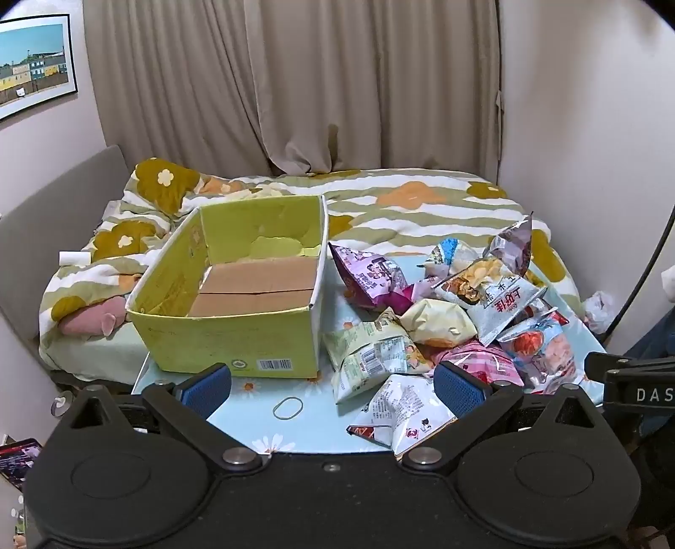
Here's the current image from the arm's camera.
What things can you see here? There is an open box, a pile of shiny packets, a rubber band-like loop, a bed, curtains, a framed picture and a black gripper.
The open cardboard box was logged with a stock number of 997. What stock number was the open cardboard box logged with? 997
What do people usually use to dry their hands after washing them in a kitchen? A kitchen towel
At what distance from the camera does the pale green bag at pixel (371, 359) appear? Approx. 351 mm
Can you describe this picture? A robot gripper faces a table holding an open box and a pile of colourful packets, with a bed and curtains behind.
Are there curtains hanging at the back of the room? Yes, long curtains hang behind the bed.
